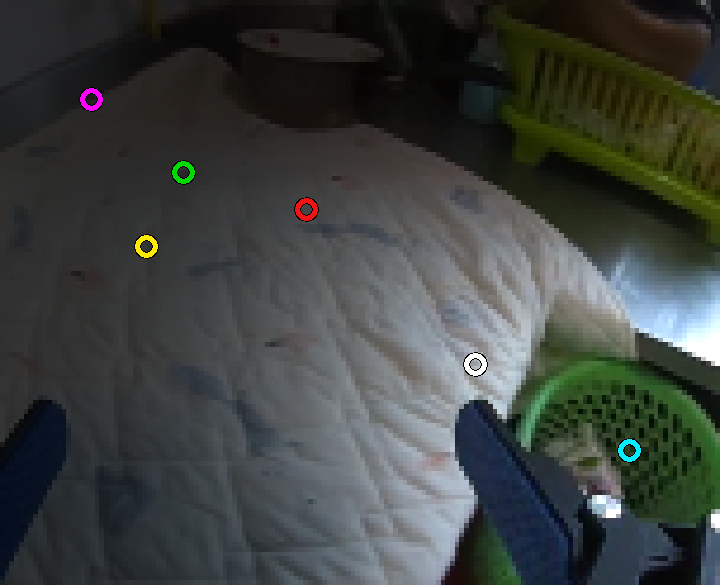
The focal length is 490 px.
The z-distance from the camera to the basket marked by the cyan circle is 48.5 cm.
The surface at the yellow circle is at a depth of 38.5 cm.
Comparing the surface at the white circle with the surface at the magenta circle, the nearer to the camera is the surface at the white circle.
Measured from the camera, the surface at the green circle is 47.4 cm away.
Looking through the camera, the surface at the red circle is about 44.5 cm away.
